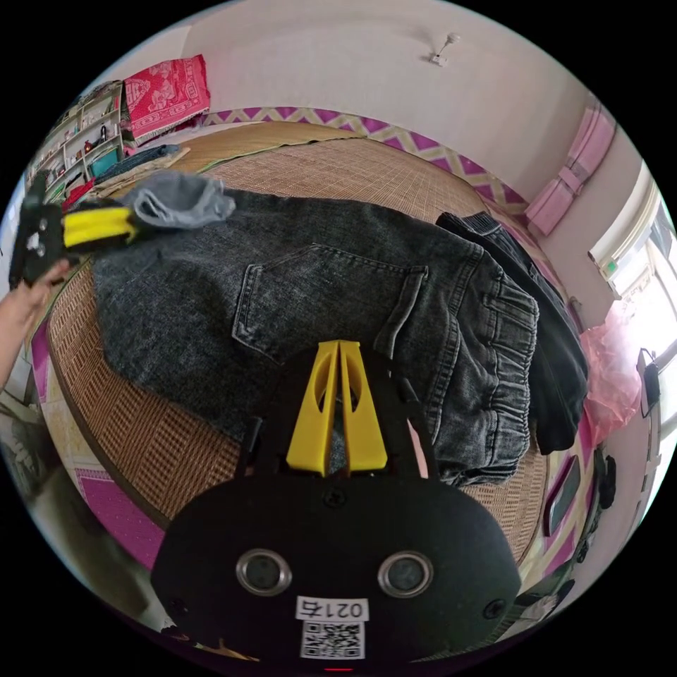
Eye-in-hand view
**the spot at (x=197, y=334) or the spot at (x=414, y=275) nearer to camera**
The spot at (x=197, y=334).

**Compute the depth of the spot at (x=295, y=338) in camera coordinates. Answer in centimeters.**
18.2 cm.

**Estimate the distance from the camera to the spot at (x=177, y=381). Answer in centimeters.**
14.2 cm.

**The spot at (x=203, y=343) is how far from the camera? Answer in centimeters.**
15.9 cm.

**Roughly how far is the spot at (x=295, y=340) from the spot at (x=414, y=275) in the actual scene? Answer in centimeters.**
15.5 cm.

